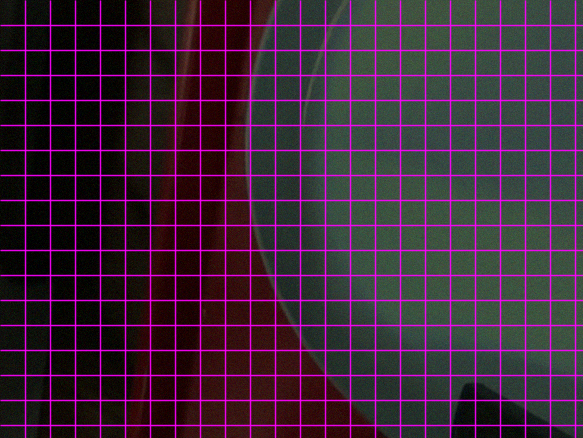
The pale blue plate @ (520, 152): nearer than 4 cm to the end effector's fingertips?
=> nope
